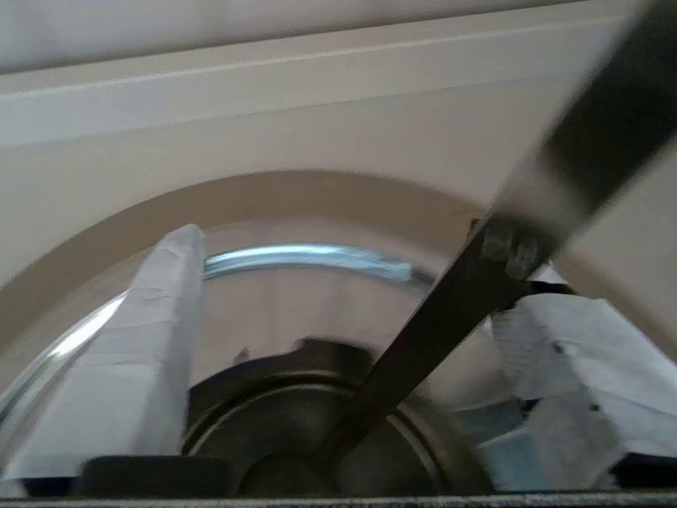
Need depth of the spot at pixel x=293, y=246 from the camera. Round it.
Answer: 0.18 metres.
Estimate how far the spot at pixel x=56, y=335 lies from the spot at pixel x=421, y=286 in the physical scene. Round it.
Answer: 0.14 metres.
Not the pixel distance, the real one: how far is the spot at pixel x=63, y=194 from the spot at pixel x=413, y=112? Round it.
Answer: 0.17 metres.
Can you estimate how far the spot at pixel x=64, y=351 is from the spot at pixel x=293, y=246? Round it.
Answer: 0.09 metres.
What is the distance between the camera and the spot at pixel x=413, y=112? Round it.
Answer: 0.23 metres.
what depth is the spot at pixel x=63, y=194 at
Round it.
Answer: 0.20 metres.
